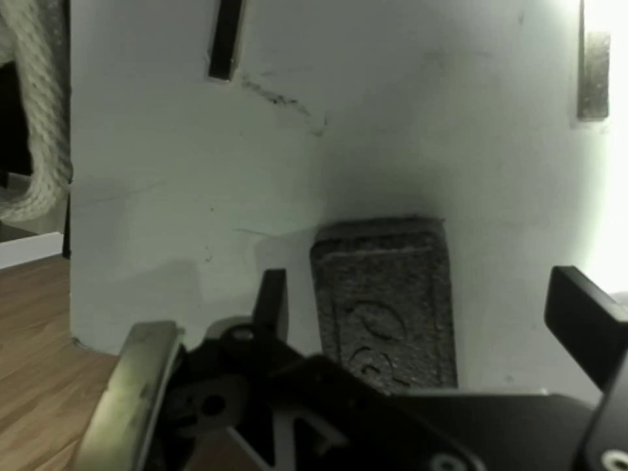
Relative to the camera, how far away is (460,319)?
19.5 centimetres

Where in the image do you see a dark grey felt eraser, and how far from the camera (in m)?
(383, 295), 0.176 m

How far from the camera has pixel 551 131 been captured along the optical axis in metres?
0.177

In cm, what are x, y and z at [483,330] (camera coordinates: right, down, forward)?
(6.9, 3.9, 19.4)

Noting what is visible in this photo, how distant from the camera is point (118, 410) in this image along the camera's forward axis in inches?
3.50

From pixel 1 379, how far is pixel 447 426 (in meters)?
0.708

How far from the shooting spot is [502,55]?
0.176 meters

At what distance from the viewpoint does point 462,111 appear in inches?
7.19

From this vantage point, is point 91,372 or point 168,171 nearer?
point 168,171

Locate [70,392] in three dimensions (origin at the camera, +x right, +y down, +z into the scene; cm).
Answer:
(-31.3, 20.4, 63.4)

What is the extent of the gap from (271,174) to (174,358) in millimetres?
112

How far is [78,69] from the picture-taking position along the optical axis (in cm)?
21.5

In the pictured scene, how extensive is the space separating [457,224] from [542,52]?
70mm

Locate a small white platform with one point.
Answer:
(178, 190)

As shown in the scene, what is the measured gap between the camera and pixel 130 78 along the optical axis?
21.0cm

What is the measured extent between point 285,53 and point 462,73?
70 mm

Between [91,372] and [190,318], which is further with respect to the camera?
[91,372]

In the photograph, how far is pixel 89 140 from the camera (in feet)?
0.719
